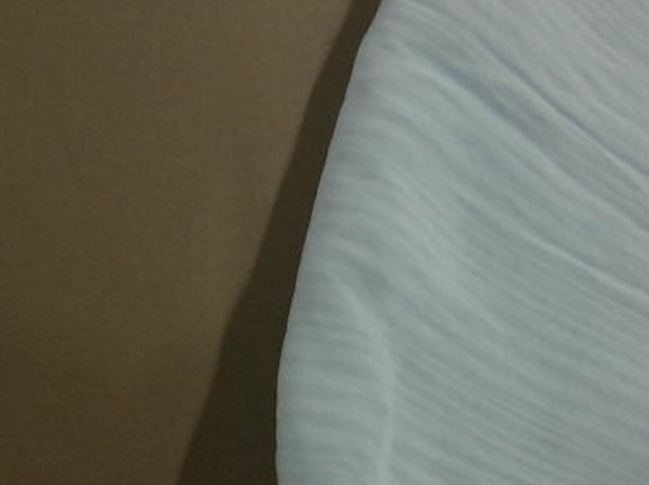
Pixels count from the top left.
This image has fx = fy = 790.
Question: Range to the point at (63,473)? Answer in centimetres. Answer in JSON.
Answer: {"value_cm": 15.7}

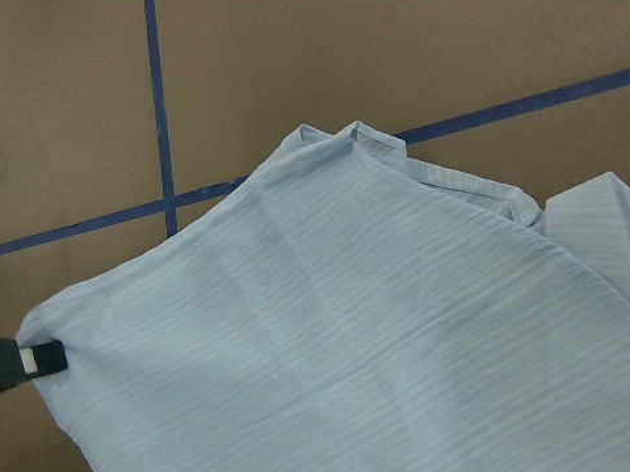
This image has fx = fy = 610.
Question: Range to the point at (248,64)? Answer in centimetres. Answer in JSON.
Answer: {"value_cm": 46.2}

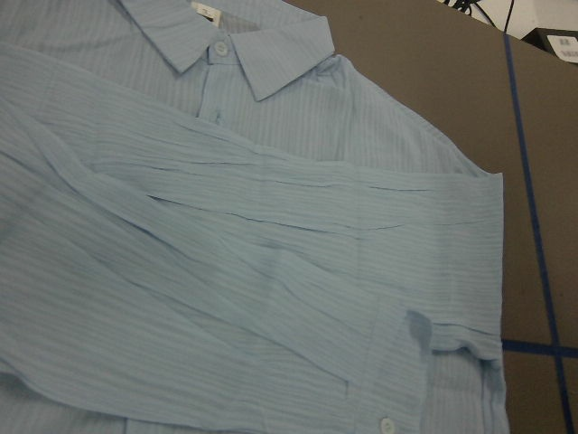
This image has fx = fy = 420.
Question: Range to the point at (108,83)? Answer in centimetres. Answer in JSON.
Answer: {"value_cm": 31.2}

